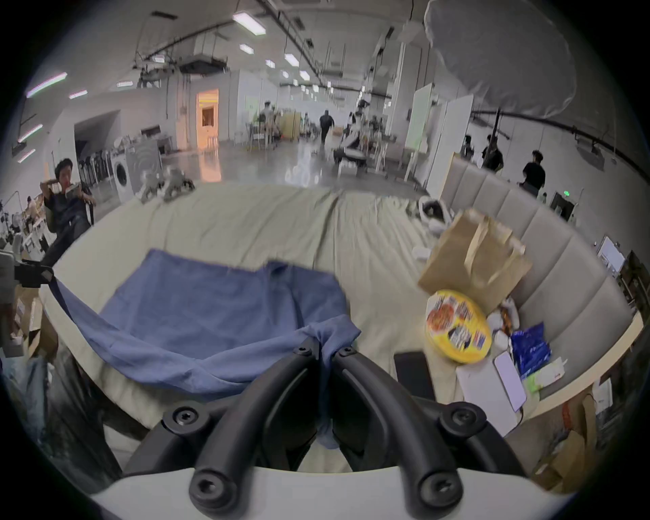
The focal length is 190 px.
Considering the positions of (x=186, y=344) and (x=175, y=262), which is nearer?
(x=186, y=344)

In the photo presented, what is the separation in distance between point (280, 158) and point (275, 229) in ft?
13.723

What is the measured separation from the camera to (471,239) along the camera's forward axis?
33.7 cm

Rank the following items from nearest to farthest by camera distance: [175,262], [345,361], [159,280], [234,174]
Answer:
[345,361] → [159,280] → [175,262] → [234,174]

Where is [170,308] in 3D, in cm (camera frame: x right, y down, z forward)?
(-35.5, 11.0, 34.0)

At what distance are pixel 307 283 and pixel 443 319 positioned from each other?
0.320 meters

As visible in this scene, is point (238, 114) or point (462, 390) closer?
point (462, 390)

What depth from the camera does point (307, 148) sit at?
204.61 inches

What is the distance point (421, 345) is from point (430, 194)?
3197 millimetres

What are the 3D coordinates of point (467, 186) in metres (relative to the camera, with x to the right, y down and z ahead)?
(0.678, -0.351, 0.709)

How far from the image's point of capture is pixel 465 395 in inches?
10.04

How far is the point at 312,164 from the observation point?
3752 mm

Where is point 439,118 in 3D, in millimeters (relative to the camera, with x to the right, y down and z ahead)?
(2030, -2513, 2387)

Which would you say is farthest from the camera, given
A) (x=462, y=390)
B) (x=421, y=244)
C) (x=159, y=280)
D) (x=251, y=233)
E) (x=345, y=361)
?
(x=421, y=244)

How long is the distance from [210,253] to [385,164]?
4.938 m

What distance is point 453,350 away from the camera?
0.296 meters

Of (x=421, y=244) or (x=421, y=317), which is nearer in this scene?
(x=421, y=317)

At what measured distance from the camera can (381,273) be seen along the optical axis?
0.525 m

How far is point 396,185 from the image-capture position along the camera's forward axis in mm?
3166

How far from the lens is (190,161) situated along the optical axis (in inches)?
151.28

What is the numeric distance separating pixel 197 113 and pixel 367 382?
27.679ft

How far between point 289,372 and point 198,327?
1.196ft

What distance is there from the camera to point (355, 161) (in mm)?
3574
